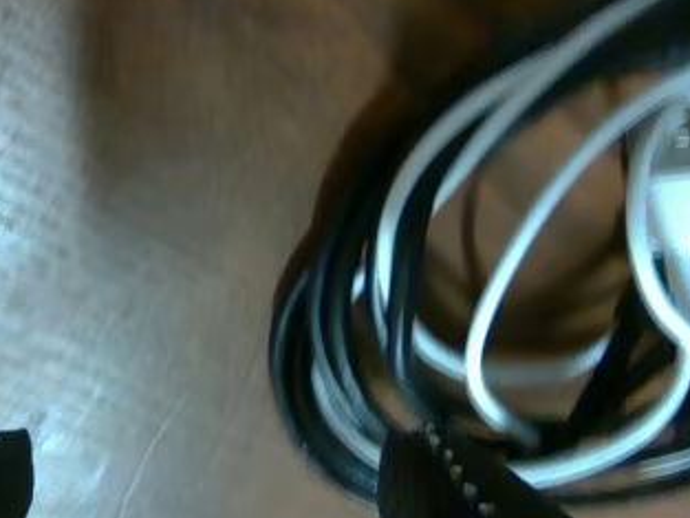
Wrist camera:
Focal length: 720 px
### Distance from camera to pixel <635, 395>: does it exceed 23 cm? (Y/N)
N

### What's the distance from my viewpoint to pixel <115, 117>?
roughly 12.5 cm

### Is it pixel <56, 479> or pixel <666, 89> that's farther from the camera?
pixel <56, 479>

